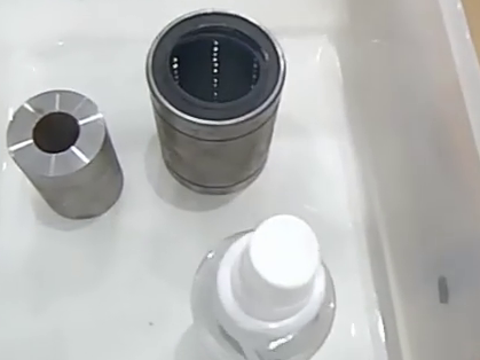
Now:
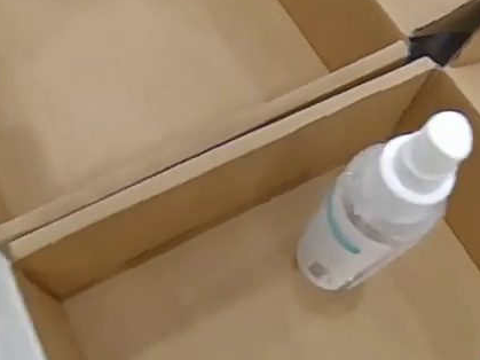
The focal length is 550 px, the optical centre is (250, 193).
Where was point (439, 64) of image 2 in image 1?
out of view
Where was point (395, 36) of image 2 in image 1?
out of view
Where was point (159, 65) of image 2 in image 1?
out of view
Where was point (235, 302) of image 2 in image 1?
out of view
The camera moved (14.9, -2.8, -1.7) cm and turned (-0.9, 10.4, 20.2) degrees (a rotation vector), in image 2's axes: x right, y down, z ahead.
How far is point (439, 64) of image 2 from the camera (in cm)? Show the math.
Match in image 1: out of view, so can't triangulate
Estimated depth ≈ 26.4 cm
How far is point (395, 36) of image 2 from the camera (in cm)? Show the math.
Match in image 1: out of view, so can't triangulate
Estimated depth ≈ 27.4 cm
